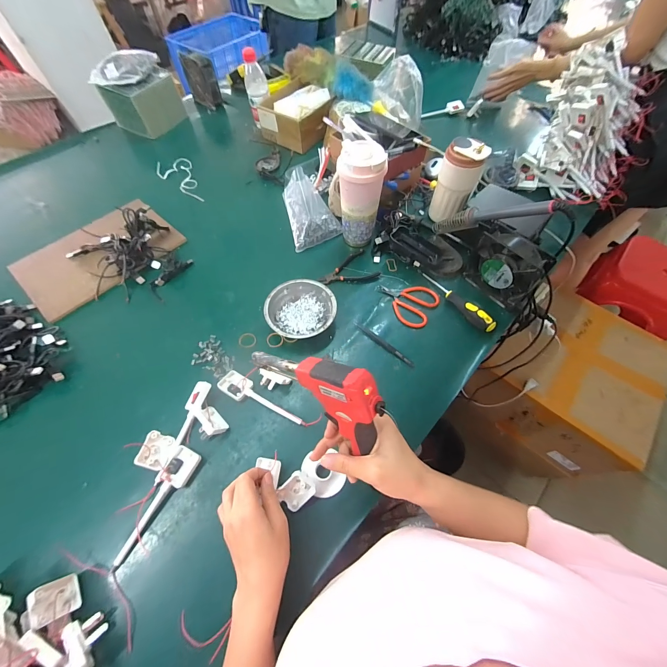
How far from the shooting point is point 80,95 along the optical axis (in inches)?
56.74

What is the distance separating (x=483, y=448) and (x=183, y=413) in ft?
3.44

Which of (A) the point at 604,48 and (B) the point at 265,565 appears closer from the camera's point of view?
(B) the point at 265,565

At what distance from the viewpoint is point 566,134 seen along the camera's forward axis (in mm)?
658

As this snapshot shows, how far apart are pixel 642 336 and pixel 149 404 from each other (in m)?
1.28

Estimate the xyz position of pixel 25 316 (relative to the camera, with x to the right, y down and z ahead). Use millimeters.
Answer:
(-584, -32, 550)

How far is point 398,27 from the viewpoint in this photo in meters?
1.17

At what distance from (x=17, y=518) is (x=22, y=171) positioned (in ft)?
2.83

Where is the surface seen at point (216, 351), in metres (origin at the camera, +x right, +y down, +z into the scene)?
(-0.213, 0.033, 0.527)

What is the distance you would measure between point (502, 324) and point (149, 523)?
65.2 cm

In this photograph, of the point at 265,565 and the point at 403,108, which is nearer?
the point at 265,565

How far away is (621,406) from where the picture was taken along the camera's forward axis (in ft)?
2.50

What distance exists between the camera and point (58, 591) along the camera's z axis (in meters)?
0.34

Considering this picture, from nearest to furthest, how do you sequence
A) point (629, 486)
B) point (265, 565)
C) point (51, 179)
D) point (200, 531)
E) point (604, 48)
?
1. point (265, 565)
2. point (200, 531)
3. point (604, 48)
4. point (51, 179)
5. point (629, 486)

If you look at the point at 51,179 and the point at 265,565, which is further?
the point at 51,179

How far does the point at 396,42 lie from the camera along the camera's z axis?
1.20 meters

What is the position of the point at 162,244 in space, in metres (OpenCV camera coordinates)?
(-0.376, -0.196, 0.638)

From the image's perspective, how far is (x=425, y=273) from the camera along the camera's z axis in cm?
60.3

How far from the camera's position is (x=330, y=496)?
40.2 cm

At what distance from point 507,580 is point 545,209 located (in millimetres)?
453

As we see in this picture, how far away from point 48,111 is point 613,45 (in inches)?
85.94

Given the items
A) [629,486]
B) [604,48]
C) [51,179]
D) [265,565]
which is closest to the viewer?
[265,565]

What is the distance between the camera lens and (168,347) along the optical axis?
1.748 feet
